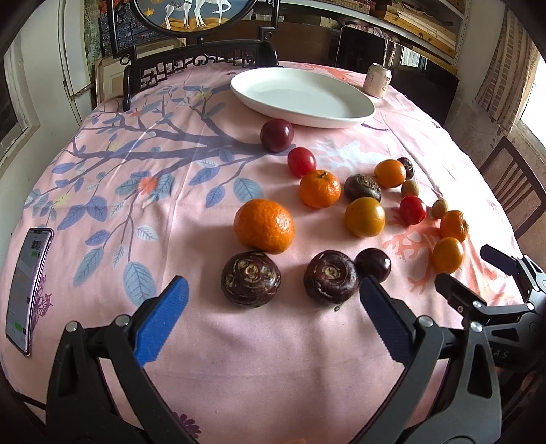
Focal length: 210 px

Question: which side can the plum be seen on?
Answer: right

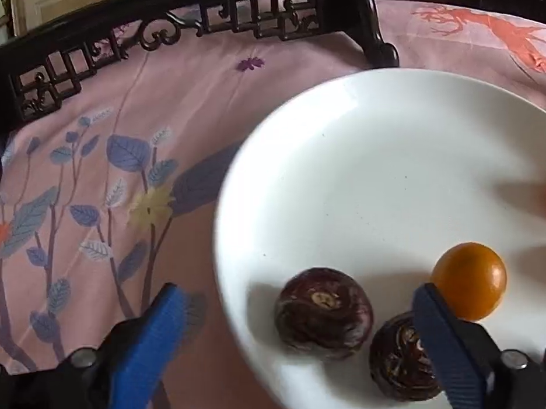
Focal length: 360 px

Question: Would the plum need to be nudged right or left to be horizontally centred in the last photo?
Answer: left

